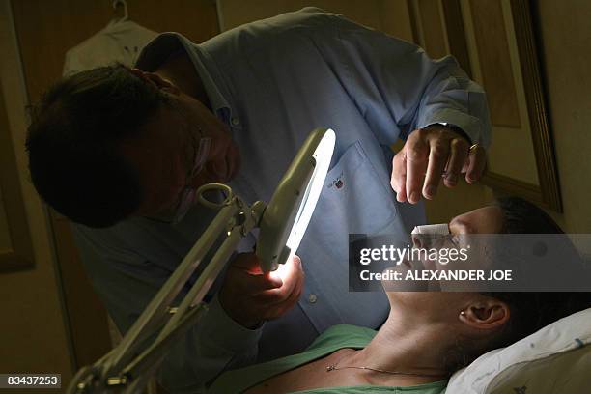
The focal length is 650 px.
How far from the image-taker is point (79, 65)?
2.54m

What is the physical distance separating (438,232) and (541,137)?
0.33 metres

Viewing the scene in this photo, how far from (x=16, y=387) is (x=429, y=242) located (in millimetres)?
1314

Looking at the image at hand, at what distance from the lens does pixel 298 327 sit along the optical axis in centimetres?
123

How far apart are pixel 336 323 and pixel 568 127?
545 mm

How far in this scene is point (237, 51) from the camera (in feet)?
3.83

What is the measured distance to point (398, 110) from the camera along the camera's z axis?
115 centimetres

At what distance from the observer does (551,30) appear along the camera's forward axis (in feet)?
3.69

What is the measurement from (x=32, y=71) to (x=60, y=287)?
87 cm

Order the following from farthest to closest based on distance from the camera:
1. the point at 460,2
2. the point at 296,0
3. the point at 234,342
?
the point at 296,0 → the point at 460,2 → the point at 234,342

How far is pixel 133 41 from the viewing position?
8.36ft

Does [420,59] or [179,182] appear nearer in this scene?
[179,182]

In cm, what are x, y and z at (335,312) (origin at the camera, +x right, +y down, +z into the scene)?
(7, 22, 122)

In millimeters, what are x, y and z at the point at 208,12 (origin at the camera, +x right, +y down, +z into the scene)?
(-347, -735, 2592)

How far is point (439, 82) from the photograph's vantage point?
114cm

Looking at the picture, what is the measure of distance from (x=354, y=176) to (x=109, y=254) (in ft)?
1.46

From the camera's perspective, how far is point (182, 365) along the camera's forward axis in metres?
1.03

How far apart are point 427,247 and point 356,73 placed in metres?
0.33

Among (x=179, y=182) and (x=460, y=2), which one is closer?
(x=179, y=182)

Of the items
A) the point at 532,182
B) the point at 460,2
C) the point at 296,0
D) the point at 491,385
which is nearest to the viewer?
the point at 491,385

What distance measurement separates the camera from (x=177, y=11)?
2600 mm

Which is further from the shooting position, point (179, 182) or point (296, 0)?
point (296, 0)

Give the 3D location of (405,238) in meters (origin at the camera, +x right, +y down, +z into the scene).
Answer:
(0.19, 0.07, 1.11)
